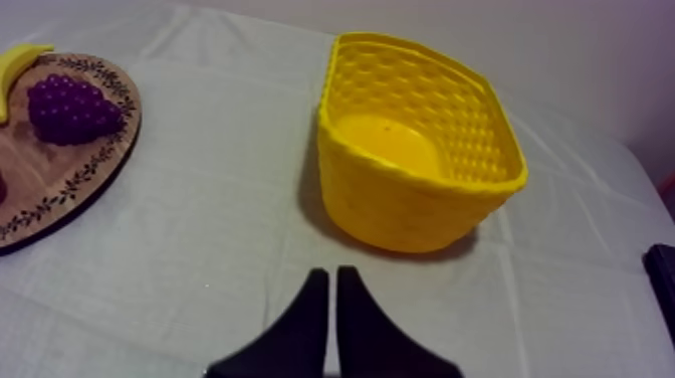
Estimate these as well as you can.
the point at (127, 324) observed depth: 23 cm
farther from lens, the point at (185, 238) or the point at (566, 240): the point at (566, 240)
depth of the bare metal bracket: not in frame
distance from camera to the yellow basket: 30 cm
